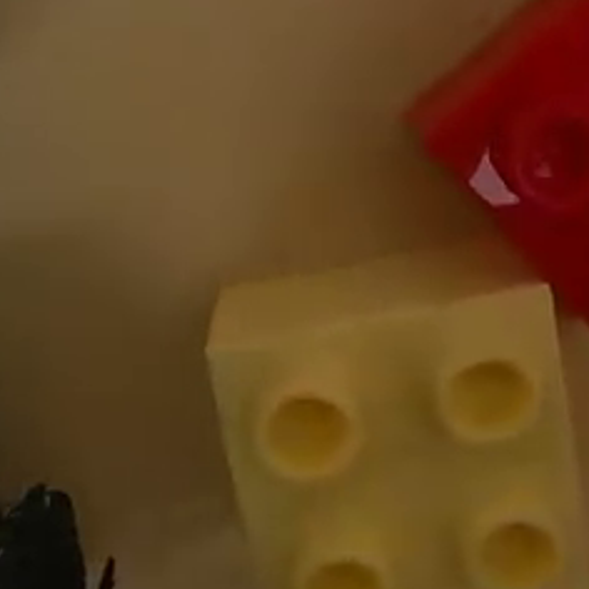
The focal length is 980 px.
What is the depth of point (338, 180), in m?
0.106
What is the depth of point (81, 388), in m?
0.107
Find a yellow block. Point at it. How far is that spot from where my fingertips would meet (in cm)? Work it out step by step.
Where the fingertips would meet: pixel (435, 550), depth ~ 9.5 cm
Yellow block: pixel (390, 393), depth ~ 9.0 cm
Forward = object depth - fingertip depth = 9.0 - 9.5 = -0.5 cm
Right of the fingertips ~ -0.4 cm
Down from the fingertips ~ -1.6 cm
Distance = sqrt(forward**2 + right**2 + down**2) = sqrt((-0.5)**2 + (-0.4)**2 + (-1.6)**2) = 1.7 cm
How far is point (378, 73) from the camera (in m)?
0.104
